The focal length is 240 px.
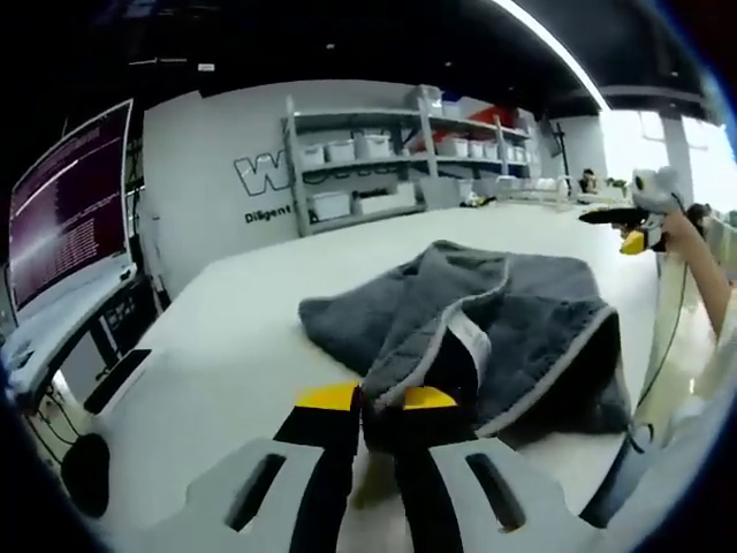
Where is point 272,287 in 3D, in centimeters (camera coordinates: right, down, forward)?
(-20.4, 2.2, 46.1)

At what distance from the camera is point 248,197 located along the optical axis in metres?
2.372

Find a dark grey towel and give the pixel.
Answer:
(506, 311)

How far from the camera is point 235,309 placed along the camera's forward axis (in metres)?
0.380

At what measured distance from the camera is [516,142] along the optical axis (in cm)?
402.7

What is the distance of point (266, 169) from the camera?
94.71 inches

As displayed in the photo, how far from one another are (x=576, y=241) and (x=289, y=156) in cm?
282.0

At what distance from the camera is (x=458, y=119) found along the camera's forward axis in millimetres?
2722

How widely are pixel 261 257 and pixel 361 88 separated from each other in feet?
10.235

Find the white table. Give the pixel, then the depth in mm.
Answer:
(230, 334), 289 mm

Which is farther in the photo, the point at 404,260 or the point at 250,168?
the point at 250,168

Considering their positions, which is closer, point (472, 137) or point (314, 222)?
point (314, 222)

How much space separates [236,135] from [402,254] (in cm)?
274.7

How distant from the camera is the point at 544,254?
39.9 cm

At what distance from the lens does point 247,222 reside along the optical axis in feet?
7.981

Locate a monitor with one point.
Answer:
(68,207)

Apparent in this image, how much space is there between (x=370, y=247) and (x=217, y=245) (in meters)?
2.367

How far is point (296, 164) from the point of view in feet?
6.430

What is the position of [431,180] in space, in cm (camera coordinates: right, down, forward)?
(60.2, -100.9, 238.5)

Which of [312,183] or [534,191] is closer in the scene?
[534,191]
